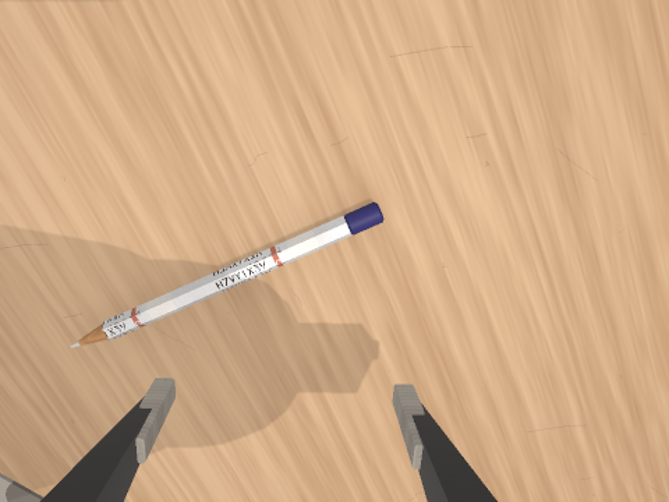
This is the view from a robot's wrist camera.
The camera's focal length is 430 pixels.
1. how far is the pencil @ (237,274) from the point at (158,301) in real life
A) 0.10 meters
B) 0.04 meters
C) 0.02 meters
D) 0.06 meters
B) 0.04 meters
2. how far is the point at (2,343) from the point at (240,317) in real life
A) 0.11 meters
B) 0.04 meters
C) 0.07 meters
A) 0.11 meters
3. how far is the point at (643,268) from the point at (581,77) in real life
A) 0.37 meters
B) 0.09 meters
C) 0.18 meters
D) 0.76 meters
B) 0.09 meters
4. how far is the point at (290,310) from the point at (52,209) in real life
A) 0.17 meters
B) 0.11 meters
B) 0.11 meters
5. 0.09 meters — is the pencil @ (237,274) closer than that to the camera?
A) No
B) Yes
A) No
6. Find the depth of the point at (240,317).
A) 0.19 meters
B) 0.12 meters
A) 0.19 meters
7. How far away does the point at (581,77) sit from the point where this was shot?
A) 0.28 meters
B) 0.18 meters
B) 0.18 meters
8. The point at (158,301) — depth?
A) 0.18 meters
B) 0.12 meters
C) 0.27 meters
A) 0.18 meters
